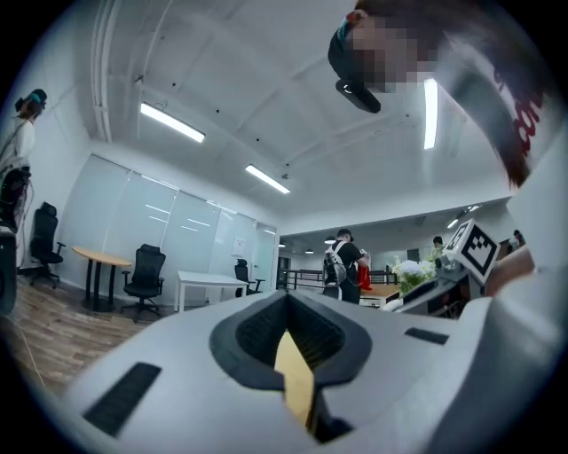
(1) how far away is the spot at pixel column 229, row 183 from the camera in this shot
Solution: About 3.31 meters from the camera.
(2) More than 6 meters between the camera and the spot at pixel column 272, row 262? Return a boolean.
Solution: False
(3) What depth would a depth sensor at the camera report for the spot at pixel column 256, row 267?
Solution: Depth: 3.66 meters.
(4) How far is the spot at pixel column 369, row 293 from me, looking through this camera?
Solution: 1.46 meters.
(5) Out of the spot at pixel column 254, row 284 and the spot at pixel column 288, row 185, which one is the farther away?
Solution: Probably the spot at pixel column 288, row 185.
